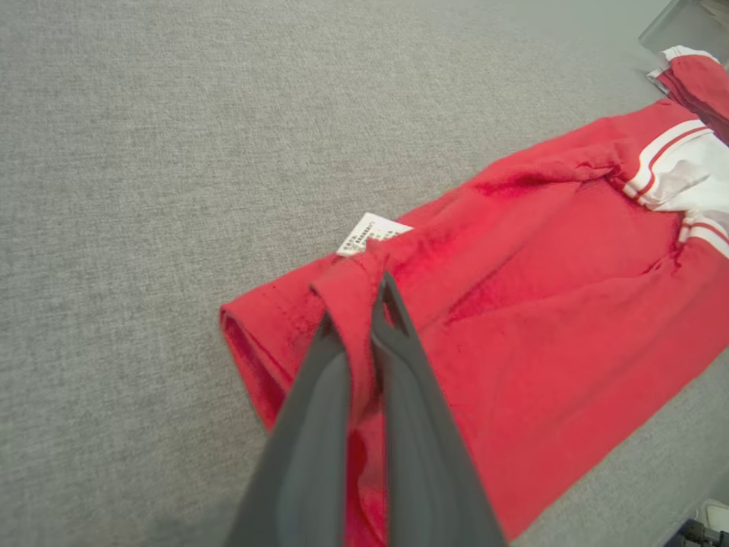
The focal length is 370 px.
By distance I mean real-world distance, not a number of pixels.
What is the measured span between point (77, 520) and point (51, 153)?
0.13 m

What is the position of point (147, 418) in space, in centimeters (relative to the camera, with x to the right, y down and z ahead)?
(-6.8, 4.6, 11.5)

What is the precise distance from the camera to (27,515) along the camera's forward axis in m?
0.10

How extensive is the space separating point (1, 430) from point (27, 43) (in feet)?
0.58

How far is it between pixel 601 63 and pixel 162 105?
17.04 inches

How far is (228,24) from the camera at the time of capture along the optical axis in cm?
21.0

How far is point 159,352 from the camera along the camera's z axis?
12.3cm

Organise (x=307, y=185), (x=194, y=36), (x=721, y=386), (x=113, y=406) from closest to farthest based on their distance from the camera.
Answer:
(x=113, y=406) → (x=307, y=185) → (x=194, y=36) → (x=721, y=386)

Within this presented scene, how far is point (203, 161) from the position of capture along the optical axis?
0.16 meters

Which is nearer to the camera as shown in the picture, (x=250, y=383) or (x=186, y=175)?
(x=250, y=383)

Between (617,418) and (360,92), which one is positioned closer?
(617,418)

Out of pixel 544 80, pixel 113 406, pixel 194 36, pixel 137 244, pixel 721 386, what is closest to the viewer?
pixel 113 406

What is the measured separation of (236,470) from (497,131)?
234mm

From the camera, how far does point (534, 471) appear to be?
0.490 ft

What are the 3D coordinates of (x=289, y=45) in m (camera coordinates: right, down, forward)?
(-0.045, -0.139, 0.216)

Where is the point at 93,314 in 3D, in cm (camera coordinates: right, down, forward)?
(-9.1, 1.4, 12.1)

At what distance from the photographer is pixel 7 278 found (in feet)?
0.38

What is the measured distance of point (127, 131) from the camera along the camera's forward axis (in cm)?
15.4

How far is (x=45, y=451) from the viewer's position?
103 mm

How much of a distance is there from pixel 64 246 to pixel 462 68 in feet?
0.88

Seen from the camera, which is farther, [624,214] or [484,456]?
[624,214]

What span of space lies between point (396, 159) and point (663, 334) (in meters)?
0.18

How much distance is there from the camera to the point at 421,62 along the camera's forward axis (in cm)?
25.2
